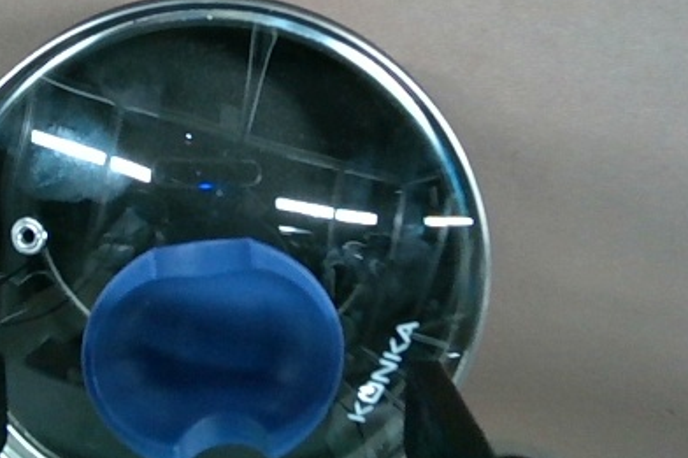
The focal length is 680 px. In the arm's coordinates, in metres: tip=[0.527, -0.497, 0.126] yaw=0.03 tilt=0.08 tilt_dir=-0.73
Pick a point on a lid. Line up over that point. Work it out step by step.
Lid: at (206, 221)
Where the gripper would land: (206, 395)
Gap right in the image: about 0.001 m
Gap up in the image: about 0.027 m
Image right, in the arm's axes = (cos(yaw), sin(yaw)) = (cos(0.03), sin(0.03)) = (1.000, 0.030)
Image up, in the arm's axes = (-sin(yaw), cos(yaw)) = (-0.030, 1.000)
Move = gap right * image right + gap up * image up = 0.001 * (1.000, 0.030) + 0.027 * (-0.030, 1.000) = (0.000, 0.027) m
New position = tip + move = (0.527, -0.497) + (0.000, 0.027) = (0.527, -0.470) m
Length of the move = sqrt(0.000^2 + 0.027^2) = 0.027 m
Lined up before moving (within 0.02 m)? 0.027 >= 0.02, so no
